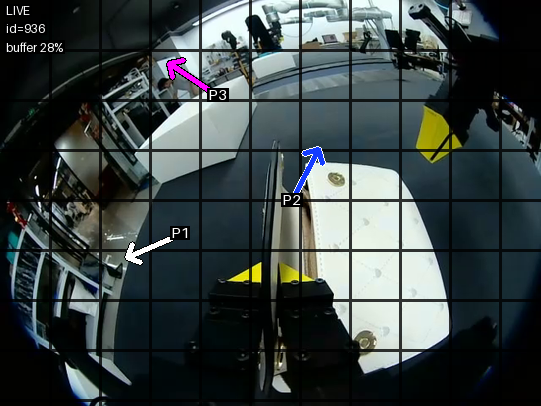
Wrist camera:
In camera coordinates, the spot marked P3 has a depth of 2944 millimeters.
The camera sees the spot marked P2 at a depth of 354 millimeters.
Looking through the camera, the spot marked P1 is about 1771 millimeters away.
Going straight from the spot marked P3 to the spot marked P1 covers 4424 millimeters.
